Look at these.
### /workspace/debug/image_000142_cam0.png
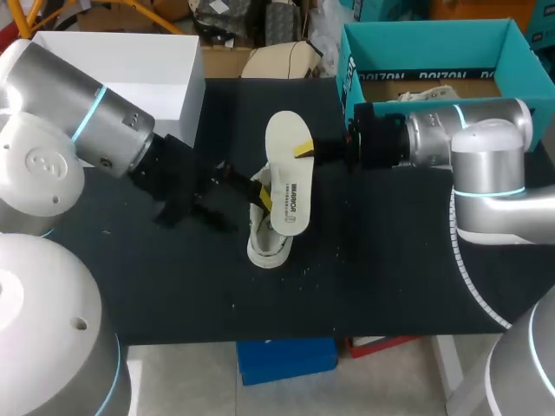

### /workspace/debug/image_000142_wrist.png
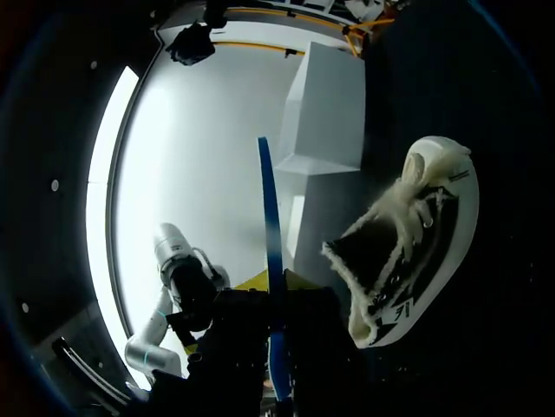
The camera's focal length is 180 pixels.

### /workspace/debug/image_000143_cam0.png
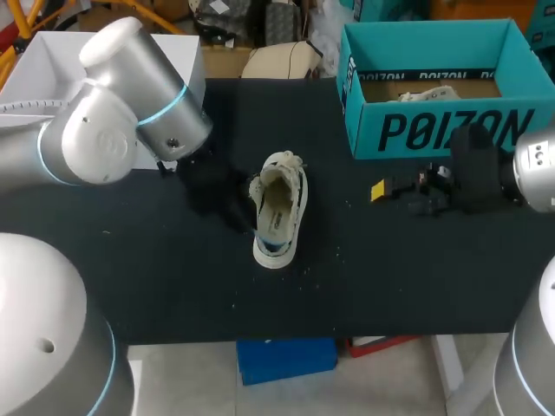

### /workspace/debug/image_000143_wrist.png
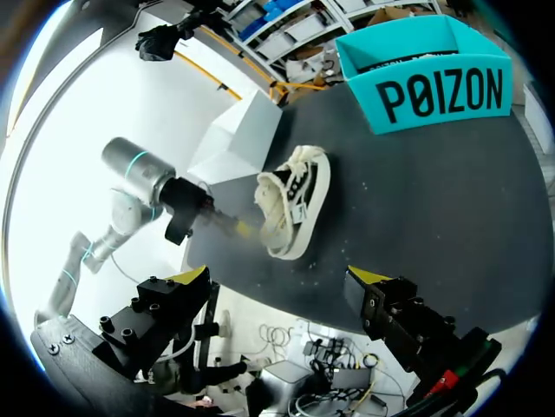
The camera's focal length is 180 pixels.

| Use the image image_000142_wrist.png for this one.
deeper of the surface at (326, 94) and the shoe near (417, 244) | surface at (326, 94) |
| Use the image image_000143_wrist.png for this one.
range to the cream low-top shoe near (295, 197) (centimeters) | 34 |
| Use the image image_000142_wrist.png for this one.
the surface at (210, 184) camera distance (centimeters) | 150 |
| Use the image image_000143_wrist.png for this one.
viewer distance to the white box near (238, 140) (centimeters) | 52 |
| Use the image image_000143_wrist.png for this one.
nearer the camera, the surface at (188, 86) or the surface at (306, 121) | surface at (306, 121) |
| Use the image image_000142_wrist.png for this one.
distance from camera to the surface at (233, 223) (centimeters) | 155 |
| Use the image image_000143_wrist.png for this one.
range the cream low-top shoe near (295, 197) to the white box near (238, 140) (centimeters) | 30 |
